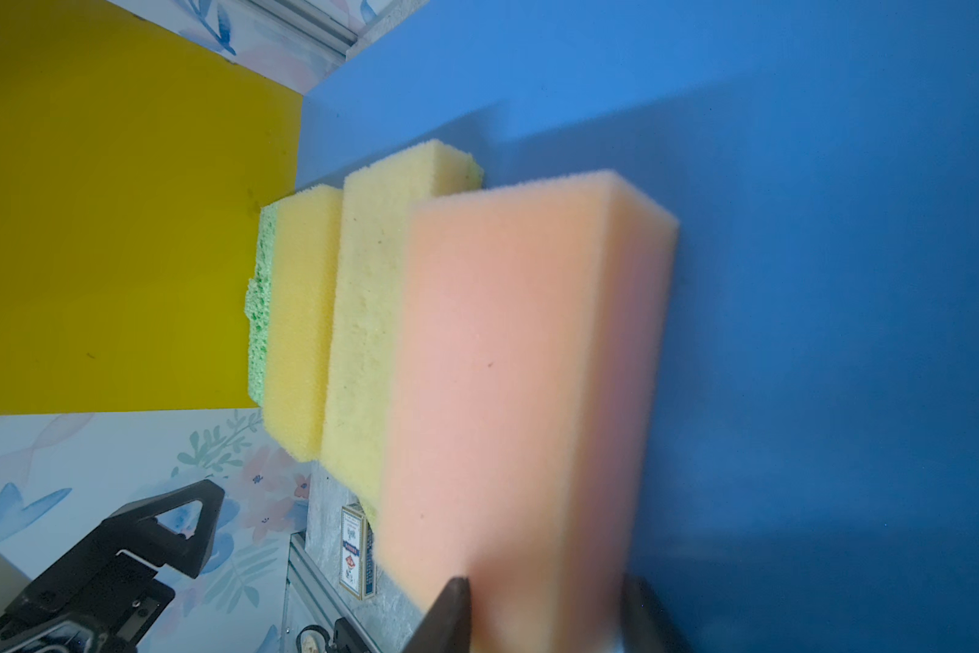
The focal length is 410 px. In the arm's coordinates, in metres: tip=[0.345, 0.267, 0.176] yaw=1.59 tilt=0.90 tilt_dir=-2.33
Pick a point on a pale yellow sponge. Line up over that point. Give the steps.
Pale yellow sponge: pixel (306, 211)
Going straight down, the gripper lands at: (540, 600)
Offset right in the image ≈ -0.128 m
Offset up in the image ≈ 0.125 m
Image right, in the arm's axes = (cos(yaw), sin(yaw)) = (cos(1.59), sin(1.59)) = (-0.019, 1.000)
Image up, in the arm's axes = (-sin(yaw), cos(yaw)) = (-1.000, -0.019)
Move = offset right × image right + offset up × image up = -0.128 × (-0.019, 1.000) + 0.125 × (-1.000, -0.019) = (-0.123, -0.130) m
Goal = tip + move = (0.345, 0.267) + (-0.123, -0.130) = (0.222, 0.137) m
Distance to move = √((-0.123)² + (-0.130)²) = 0.179 m
Lined up before moving (within 0.02 m)? 0.179 ≥ 0.02, so no
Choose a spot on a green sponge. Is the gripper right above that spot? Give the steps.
Green sponge: pixel (253, 298)
Going straight down, the gripper lands at: (540, 600)
Offset right in the image ≈ -0.236 m
Offset up in the image ≈ 0.111 m
Image right, in the arm's axes = (cos(yaw), sin(yaw)) = (cos(1.59), sin(1.59)) = (-0.019, 1.000)
Image up, in the arm's axes = (-sin(yaw), cos(yaw)) = (-1.000, -0.019)
Move = offset right × image right + offset up × image up = -0.236 × (-0.019, 1.000) + 0.111 × (-1.000, -0.019) = (-0.107, -0.238) m
Goal = tip + move = (0.345, 0.267) + (-0.107, -0.238) = (0.238, 0.029) m
Distance to move = √((-0.107)² + (-0.238)²) = 0.261 m
Lined up (within 0.02 m)? 0.261 ≥ 0.02, so no
